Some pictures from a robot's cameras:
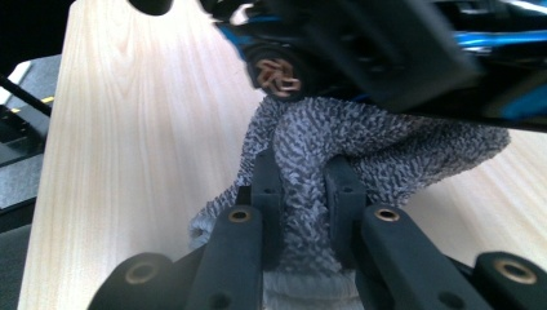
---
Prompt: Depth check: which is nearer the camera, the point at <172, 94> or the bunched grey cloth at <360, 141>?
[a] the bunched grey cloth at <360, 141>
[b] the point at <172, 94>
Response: [a] the bunched grey cloth at <360, 141>

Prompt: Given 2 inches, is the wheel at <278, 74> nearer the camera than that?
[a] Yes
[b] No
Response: [b] No

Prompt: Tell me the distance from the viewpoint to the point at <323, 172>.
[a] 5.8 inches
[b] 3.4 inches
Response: [b] 3.4 inches

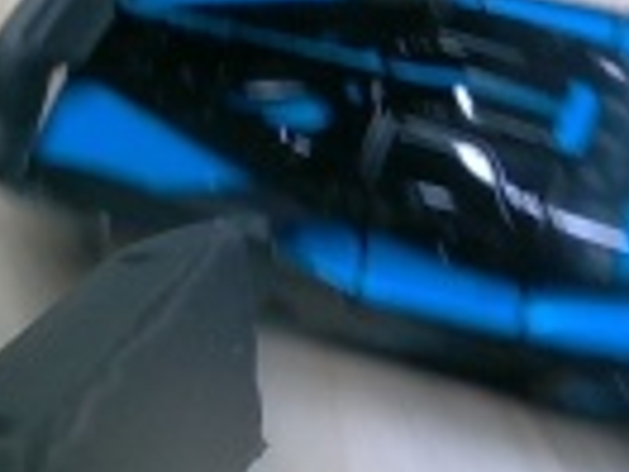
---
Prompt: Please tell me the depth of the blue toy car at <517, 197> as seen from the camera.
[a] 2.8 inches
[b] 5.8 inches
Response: [b] 5.8 inches

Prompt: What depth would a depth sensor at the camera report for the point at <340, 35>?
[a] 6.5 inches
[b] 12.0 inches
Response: [a] 6.5 inches

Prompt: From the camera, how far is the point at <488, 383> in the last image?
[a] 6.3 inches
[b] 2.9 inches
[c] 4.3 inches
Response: [a] 6.3 inches

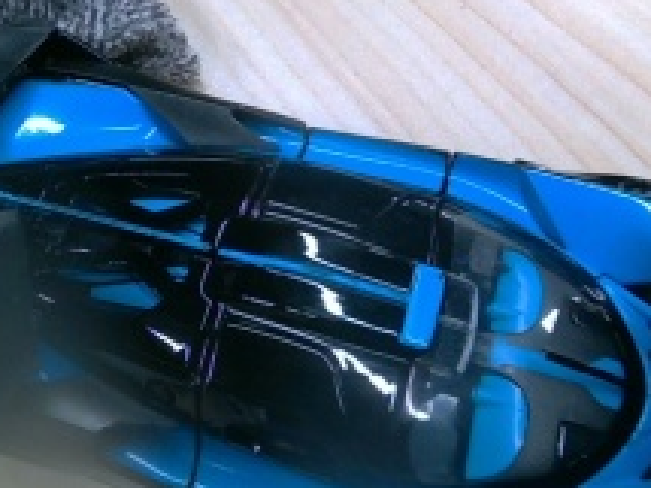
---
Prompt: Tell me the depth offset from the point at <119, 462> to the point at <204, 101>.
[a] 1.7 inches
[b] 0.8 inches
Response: [b] 0.8 inches

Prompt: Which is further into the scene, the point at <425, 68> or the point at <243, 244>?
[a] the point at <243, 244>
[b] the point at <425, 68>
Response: [b] the point at <425, 68>

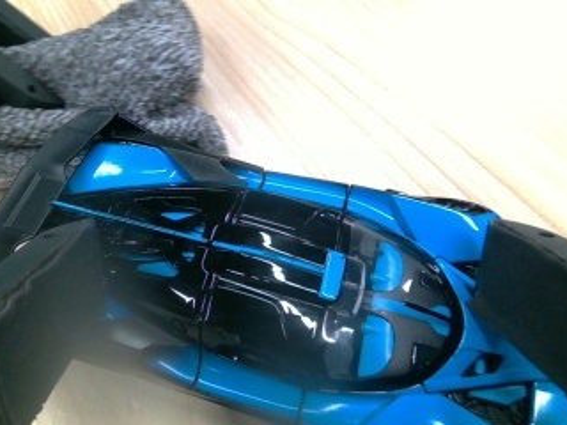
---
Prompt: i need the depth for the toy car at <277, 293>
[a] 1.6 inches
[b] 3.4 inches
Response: [b] 3.4 inches

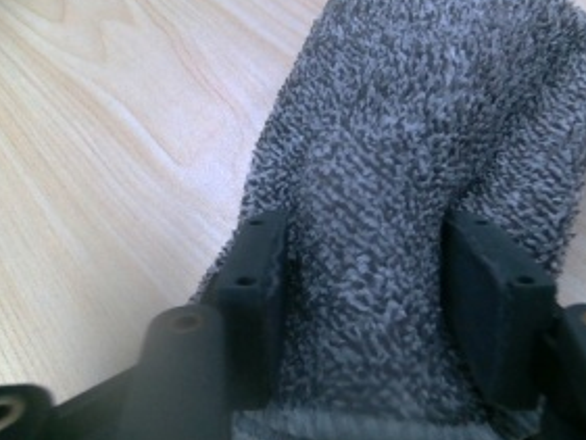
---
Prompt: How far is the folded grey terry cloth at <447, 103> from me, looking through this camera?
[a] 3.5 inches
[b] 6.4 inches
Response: [a] 3.5 inches

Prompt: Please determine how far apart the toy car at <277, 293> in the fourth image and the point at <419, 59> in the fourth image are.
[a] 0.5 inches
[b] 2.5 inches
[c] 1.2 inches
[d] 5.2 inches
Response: [d] 5.2 inches

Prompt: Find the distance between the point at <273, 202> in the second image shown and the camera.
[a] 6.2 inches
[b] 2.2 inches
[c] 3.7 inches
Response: [a] 6.2 inches

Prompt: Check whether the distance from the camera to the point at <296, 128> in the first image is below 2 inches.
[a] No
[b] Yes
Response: [a] No

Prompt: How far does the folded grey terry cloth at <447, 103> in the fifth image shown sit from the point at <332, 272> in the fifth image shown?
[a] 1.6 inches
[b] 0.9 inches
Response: [a] 1.6 inches

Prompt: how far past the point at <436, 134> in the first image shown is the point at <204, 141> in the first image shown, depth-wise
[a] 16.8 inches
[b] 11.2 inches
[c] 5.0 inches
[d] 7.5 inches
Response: [c] 5.0 inches

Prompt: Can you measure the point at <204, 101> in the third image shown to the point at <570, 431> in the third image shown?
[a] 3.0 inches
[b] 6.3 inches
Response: [a] 3.0 inches

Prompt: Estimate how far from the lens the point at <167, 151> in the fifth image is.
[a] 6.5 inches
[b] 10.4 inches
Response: [a] 6.5 inches

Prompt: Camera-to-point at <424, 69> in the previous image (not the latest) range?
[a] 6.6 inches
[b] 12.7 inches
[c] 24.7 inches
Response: [a] 6.6 inches

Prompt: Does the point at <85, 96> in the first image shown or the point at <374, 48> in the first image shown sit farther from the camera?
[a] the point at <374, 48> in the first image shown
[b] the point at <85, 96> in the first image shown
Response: [b] the point at <85, 96> in the first image shown

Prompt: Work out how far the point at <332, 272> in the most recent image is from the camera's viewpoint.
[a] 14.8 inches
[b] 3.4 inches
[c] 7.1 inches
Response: [b] 3.4 inches

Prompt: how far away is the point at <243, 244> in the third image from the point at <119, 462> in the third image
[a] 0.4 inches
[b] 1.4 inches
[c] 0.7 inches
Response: [b] 1.4 inches

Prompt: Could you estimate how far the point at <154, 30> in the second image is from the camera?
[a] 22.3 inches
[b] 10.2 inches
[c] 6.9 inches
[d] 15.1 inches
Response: [c] 6.9 inches

